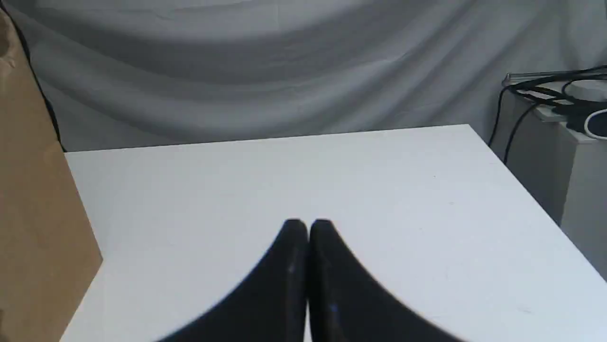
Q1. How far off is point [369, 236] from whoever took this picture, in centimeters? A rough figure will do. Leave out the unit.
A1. 46

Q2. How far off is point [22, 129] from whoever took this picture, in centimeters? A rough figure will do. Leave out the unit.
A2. 33

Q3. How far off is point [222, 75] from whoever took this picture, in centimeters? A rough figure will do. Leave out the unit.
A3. 120

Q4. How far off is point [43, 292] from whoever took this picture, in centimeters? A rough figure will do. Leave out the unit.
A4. 35

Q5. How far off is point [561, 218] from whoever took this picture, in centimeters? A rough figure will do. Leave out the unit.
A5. 105

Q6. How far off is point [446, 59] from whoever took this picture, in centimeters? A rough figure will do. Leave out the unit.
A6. 124

